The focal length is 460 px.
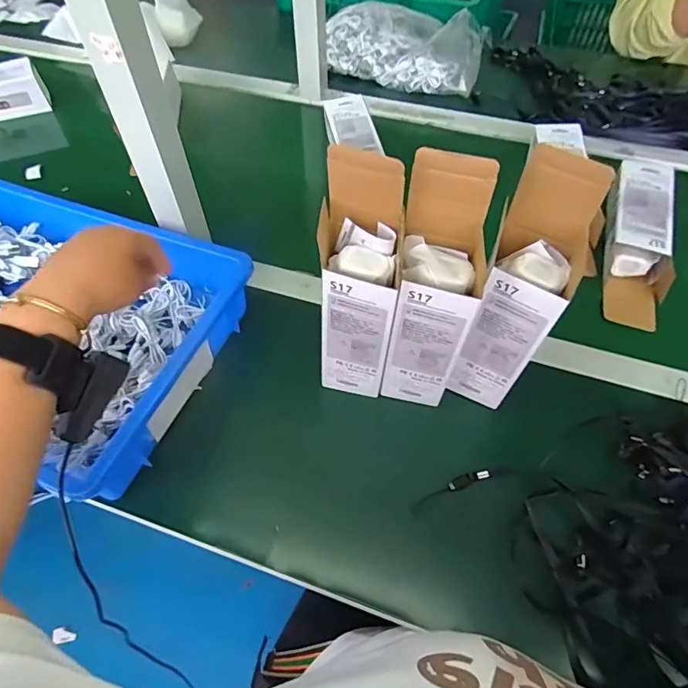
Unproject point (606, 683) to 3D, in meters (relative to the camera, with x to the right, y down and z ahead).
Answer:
(0.203, 0.264, 0.347)

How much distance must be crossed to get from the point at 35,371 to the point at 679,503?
538mm

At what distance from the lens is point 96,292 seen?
0.317 meters

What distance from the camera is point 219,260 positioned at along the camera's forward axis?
512 millimetres

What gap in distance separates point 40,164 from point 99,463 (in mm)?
620

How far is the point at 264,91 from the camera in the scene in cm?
87.5

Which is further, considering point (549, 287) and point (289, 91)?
point (289, 91)

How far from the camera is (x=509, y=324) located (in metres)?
0.391

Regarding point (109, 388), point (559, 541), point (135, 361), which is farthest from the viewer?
point (135, 361)

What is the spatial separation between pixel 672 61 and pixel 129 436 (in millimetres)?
1195

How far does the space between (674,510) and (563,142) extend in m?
0.518

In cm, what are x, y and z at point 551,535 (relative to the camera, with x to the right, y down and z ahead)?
(18.7, 17.3, 40.9)

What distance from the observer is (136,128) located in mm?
450

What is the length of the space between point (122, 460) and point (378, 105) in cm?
73.7

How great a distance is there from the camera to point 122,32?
0.389 m

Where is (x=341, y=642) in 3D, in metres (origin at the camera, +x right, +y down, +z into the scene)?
(-0.003, 0.314, 0.467)

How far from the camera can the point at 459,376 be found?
474 millimetres

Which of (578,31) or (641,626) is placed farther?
(578,31)

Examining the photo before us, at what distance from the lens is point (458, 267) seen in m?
0.366

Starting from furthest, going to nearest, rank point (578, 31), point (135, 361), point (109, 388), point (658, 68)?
point (578, 31) → point (658, 68) → point (135, 361) → point (109, 388)

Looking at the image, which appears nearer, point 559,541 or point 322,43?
point 559,541

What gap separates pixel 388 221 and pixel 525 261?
0.113 meters

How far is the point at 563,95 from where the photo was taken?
2.806ft
